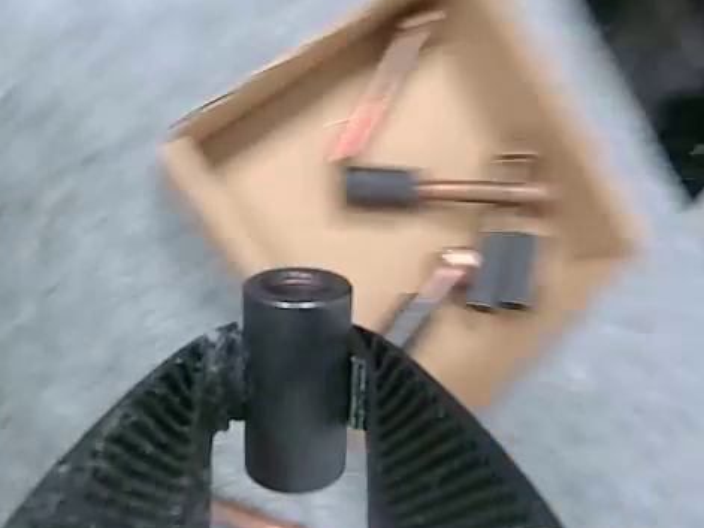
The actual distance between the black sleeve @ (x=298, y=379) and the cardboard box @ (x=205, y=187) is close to 14.2 centimeters.
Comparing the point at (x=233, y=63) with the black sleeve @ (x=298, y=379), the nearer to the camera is the black sleeve @ (x=298, y=379).
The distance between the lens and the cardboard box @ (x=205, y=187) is 24.8 centimeters.
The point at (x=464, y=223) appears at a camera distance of 31.8 centimeters.
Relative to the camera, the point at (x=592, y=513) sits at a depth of 33.3 centimeters.
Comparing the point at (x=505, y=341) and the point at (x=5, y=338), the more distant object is the point at (x=505, y=341).
